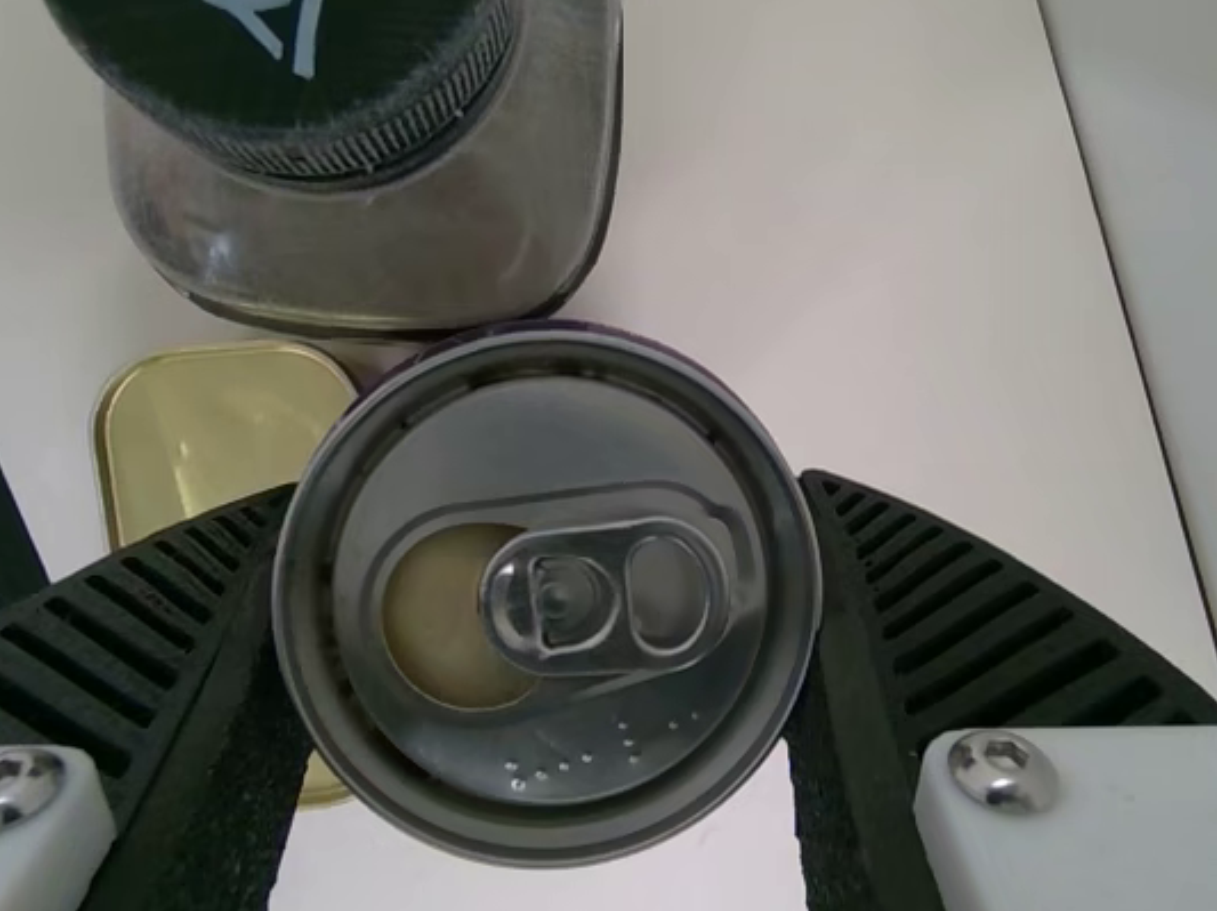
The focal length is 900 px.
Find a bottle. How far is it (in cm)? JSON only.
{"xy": [361, 92], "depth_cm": 7.1}
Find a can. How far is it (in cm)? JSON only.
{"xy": [549, 567], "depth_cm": 8.6}
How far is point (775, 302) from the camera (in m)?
0.243
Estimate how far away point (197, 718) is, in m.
0.078
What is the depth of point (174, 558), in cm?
9.7
